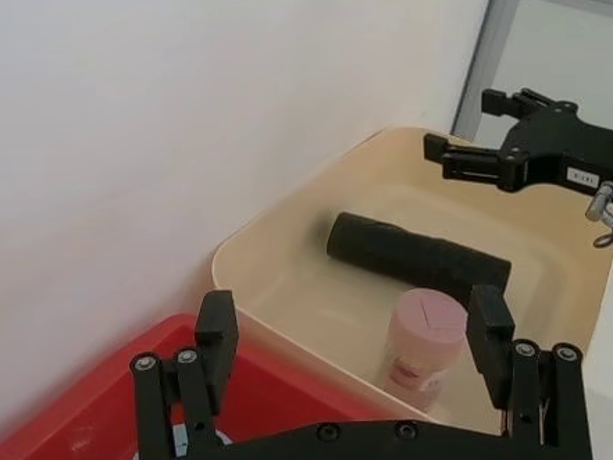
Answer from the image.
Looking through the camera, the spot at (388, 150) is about 650 millimeters away.
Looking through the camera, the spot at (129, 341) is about 339 millimeters away.
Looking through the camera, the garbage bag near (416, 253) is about 495 millimeters away.
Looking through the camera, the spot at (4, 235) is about 234 millimeters away.
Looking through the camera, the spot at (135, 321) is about 337 millimeters away.
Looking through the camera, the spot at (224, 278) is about 402 millimeters away.
